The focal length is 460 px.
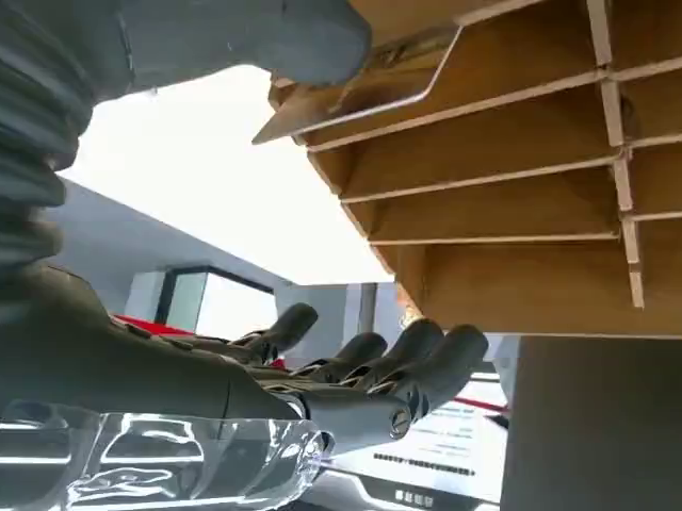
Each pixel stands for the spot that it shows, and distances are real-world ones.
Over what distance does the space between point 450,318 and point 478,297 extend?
1.7 centimetres

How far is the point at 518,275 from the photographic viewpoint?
211 mm

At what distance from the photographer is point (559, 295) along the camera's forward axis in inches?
7.78

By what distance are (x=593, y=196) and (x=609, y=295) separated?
1.98 inches

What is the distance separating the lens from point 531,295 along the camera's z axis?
0.204 meters

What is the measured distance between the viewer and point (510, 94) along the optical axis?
0.128 m

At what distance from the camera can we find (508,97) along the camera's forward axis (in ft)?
0.423

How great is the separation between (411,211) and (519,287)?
6.3 cm

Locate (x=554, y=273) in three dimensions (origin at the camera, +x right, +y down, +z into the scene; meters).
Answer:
(0.097, 0.008, 0.203)

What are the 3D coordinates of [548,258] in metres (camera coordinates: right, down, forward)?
(0.096, 0.001, 0.207)

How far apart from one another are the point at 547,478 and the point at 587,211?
0.472ft

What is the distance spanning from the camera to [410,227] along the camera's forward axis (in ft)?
0.648

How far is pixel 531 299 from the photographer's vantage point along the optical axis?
204mm

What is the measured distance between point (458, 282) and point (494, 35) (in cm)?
11.8

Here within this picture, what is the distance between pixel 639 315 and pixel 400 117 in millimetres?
126

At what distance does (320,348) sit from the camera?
1.674 metres

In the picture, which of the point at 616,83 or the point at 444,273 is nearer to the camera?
the point at 616,83

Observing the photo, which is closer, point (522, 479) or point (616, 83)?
point (616, 83)

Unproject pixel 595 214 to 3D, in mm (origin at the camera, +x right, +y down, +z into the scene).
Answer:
(91, -15, 159)

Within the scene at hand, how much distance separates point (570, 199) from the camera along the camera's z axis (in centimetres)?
16.6

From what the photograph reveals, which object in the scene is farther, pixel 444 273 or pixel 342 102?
pixel 444 273
